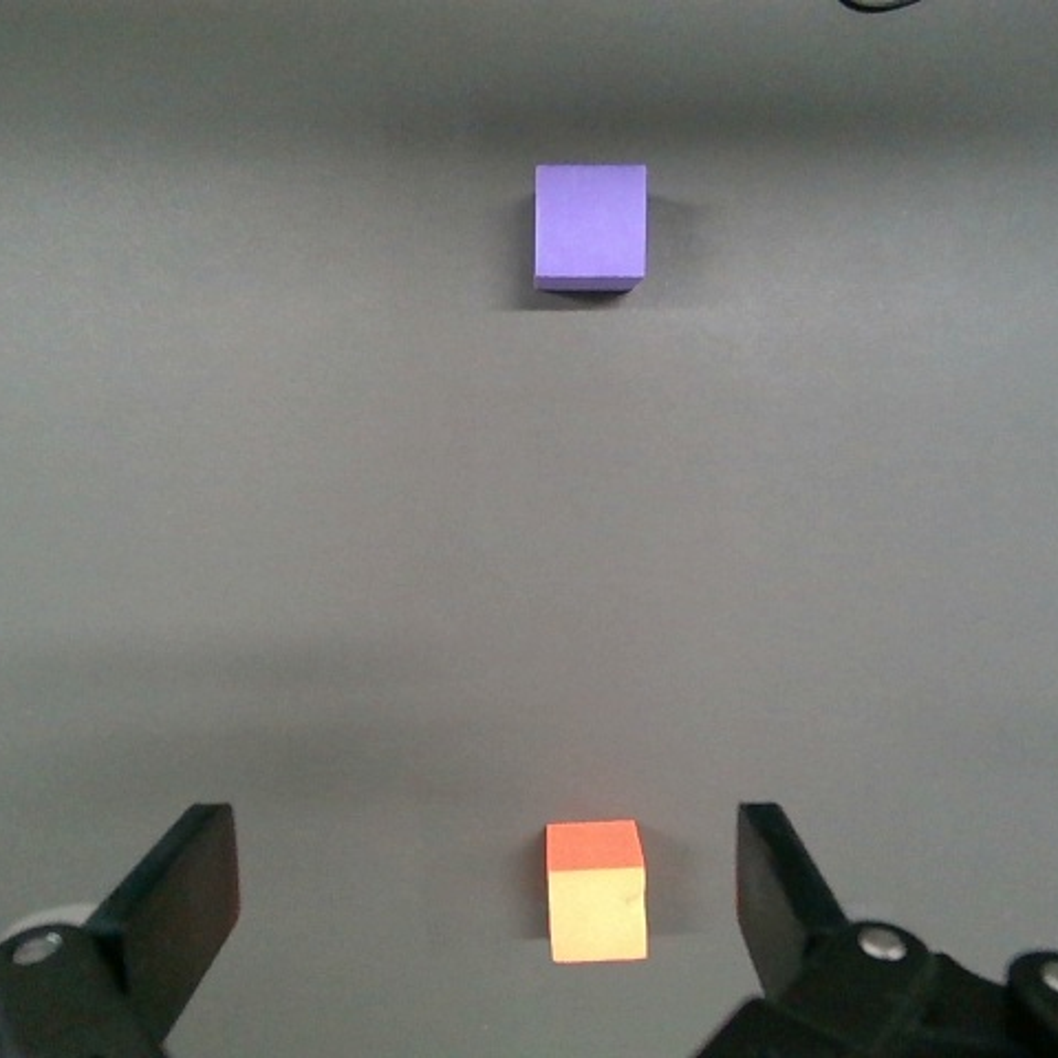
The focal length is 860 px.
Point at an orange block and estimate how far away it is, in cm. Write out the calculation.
Position in the image: (596, 869)
Edge pixels: (550, 893), (645, 889)
Apparent size = √((645 − 550)² + (893 − 889)²) = 95 px
Actual size ≈ 5.9 cm
Depth = focal length × actual size ÷ apparent size = 860 × 5.9 ÷ 95 = 53.4 cm
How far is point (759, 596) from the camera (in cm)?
55.8
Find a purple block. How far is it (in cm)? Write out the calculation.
Position in the image: (591, 208)
Edge pixels: (589, 166), (589, 289)
Apparent size = 289 − 166 = 123 px
Actual size ≈ 6.6 cm
Depth = focal length × actual size ÷ apparent size = 860 × 6.6 ÷ 123 = 46.1 cm
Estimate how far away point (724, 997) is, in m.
0.60
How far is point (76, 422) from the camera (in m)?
0.55
